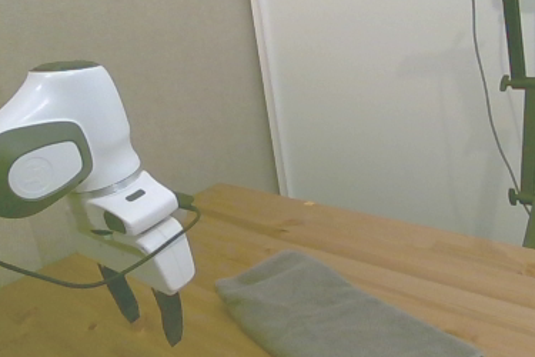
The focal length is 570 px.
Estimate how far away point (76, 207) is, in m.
0.611
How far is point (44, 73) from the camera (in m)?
0.562
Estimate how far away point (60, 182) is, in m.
0.540
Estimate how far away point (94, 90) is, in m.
0.578
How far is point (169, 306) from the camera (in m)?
0.654
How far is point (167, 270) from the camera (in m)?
0.595
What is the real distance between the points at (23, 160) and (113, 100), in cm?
11.5
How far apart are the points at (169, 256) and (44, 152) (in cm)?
16.6
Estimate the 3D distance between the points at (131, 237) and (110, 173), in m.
0.071
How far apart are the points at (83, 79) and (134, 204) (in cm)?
14.0
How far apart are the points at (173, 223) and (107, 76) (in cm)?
17.1
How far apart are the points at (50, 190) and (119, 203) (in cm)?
7.9
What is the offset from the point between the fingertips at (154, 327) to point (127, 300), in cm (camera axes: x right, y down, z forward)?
-3.8, -3.0, 1.4
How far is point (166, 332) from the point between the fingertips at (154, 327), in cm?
5.1
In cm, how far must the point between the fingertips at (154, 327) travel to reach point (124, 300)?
5.2
